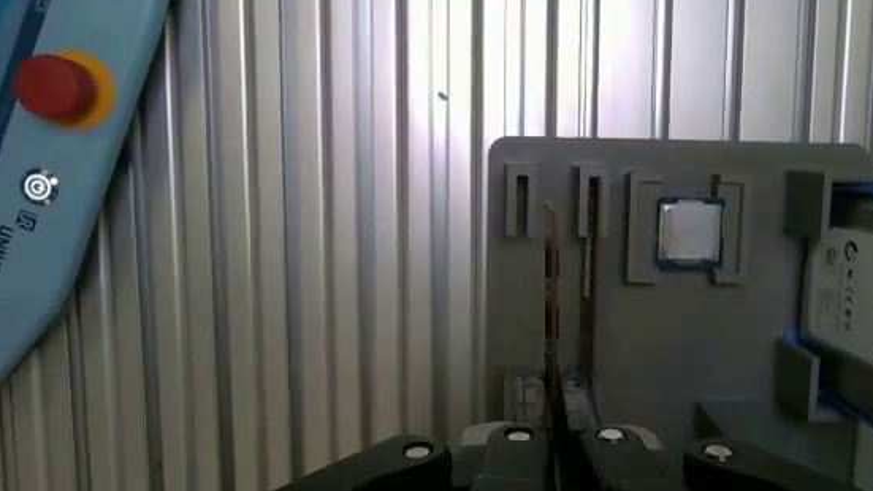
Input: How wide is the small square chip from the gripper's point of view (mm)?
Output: About 33 millimeters.
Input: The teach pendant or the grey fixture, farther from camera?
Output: The grey fixture is the farther one.
